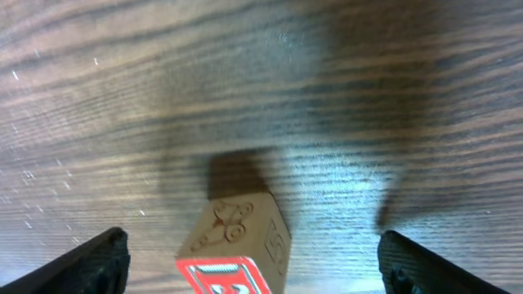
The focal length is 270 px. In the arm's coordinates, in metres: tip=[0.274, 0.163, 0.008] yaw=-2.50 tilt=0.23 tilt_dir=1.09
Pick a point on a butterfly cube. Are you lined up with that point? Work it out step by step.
Butterfly cube: at (233, 256)
Where the gripper would land: (258, 243)
Gap right in the image ≈ -0.006 m
Gap up in the image ≈ 0.006 m, ignoring height (the point only appears below the landing spot because of the viewpoint)
Image right, in the arm's axes = (cos(yaw), sin(yaw)) = (cos(-2.50), sin(-2.50)) = (-0.801, -0.598)
Image up, in the arm's axes = (-sin(yaw), cos(yaw)) = (0.598, -0.801)
Move = gap right × image right + gap up × image up = -0.006 × (-0.801, -0.598) + 0.006 × (0.598, -0.801) = (0.008, -0.001) m
Goal = tip + move = (0.274, 0.163) + (0.008, -0.001) = (0.282, 0.162) m
Length of the move = √(0.008² + (-0.001)²) = 0.008 m
Lined up (within 0.02 m)? 0.008 < 0.02, so yes
